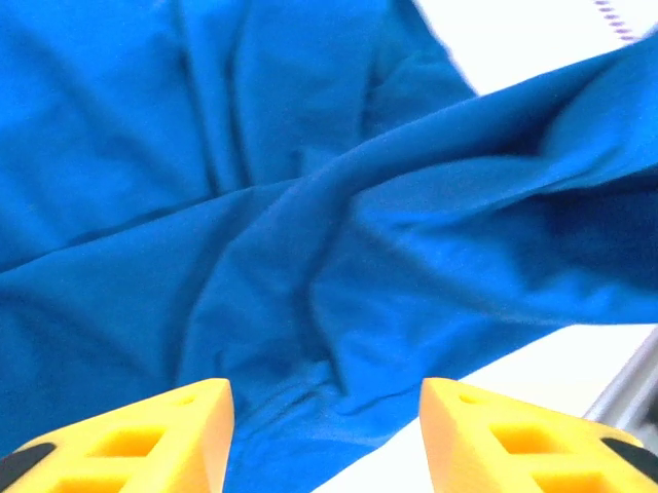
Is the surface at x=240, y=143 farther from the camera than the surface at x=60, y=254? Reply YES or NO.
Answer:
YES
